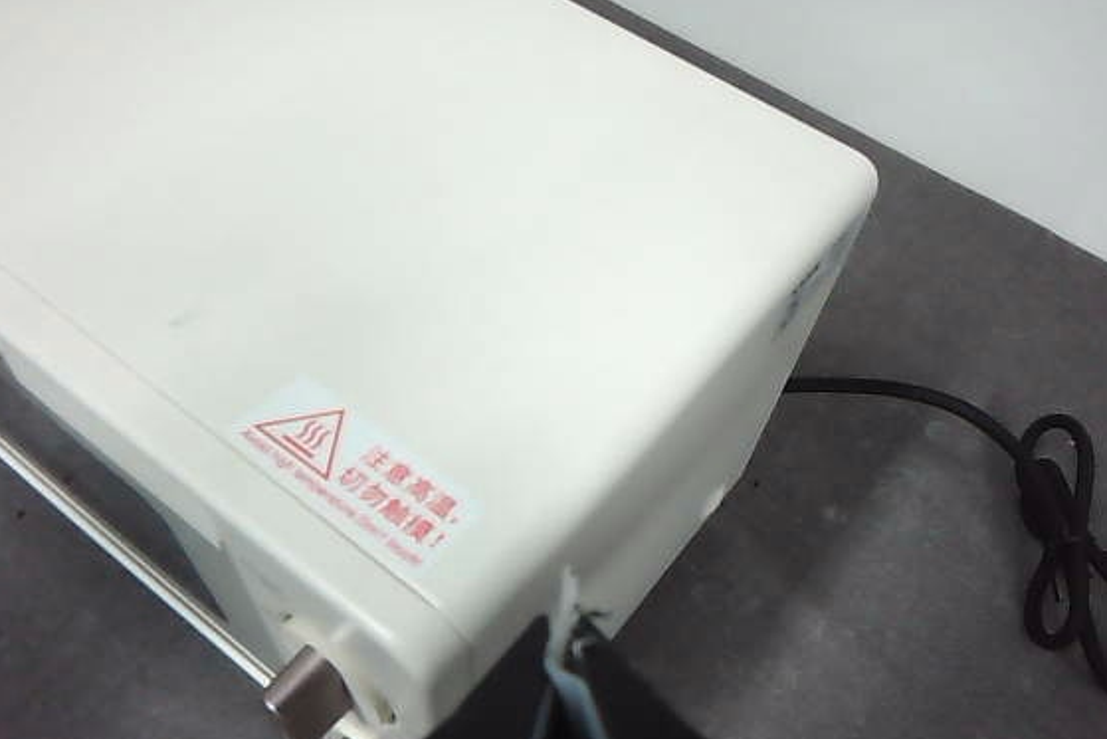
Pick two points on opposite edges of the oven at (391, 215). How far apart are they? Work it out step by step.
Physical span ≈ 19.8 cm
Edges: (93, 451), (627, 30)
Apparent span = √((627 - 93)² + (451 - 30)²) = 680 px
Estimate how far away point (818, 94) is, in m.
0.613
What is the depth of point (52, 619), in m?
0.376
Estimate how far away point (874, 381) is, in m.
0.463
